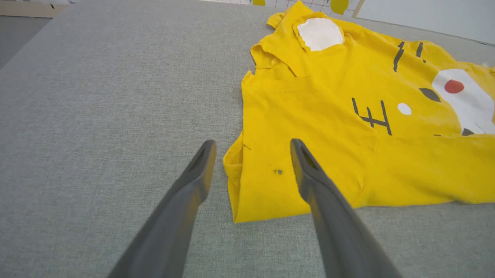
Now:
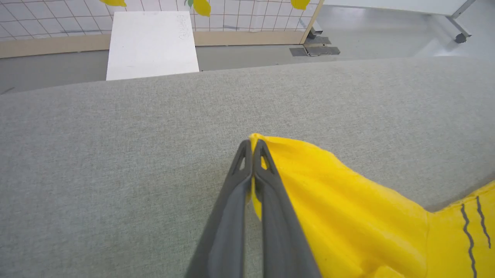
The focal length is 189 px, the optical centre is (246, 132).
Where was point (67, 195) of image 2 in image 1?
[159, 21]
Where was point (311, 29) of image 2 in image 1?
hidden
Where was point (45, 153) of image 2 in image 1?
[150, 9]
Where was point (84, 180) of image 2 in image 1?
[168, 18]
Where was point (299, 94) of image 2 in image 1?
hidden
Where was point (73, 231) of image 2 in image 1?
[160, 30]
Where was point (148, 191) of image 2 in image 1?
[198, 25]
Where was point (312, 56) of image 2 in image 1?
hidden
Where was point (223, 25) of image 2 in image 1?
hidden
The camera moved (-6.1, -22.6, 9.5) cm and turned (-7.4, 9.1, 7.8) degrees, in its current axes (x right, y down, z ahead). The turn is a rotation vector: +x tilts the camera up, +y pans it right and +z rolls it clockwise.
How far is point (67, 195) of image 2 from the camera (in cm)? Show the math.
In image 1: (159, 21)
Lens distortion: too large to triangulate
Depth ≈ 13.6 cm
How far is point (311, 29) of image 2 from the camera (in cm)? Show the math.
In image 1: hidden, so can't triangulate
Depth ≈ 75.2 cm
